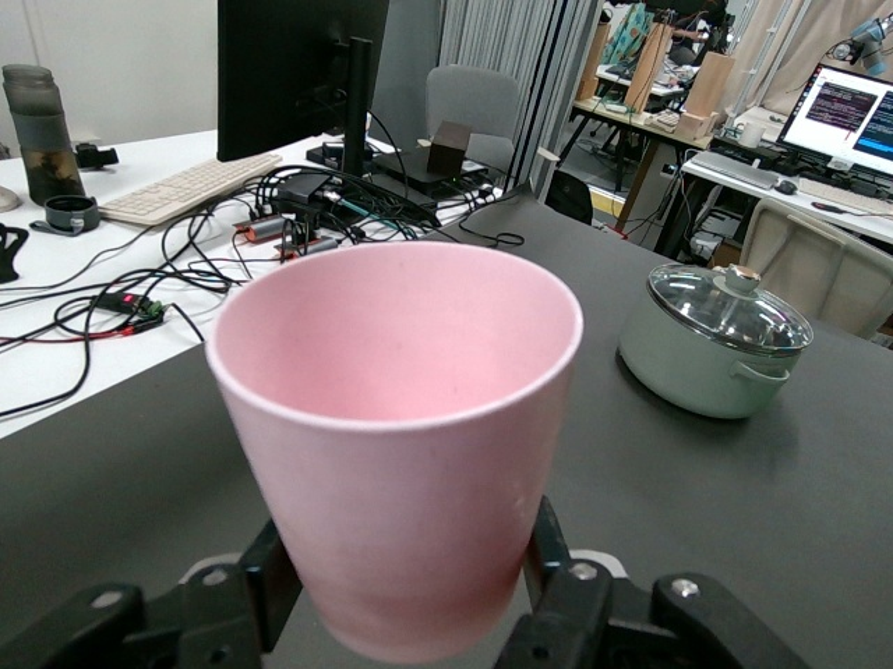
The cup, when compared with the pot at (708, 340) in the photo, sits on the left.
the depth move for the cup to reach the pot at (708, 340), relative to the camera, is farther
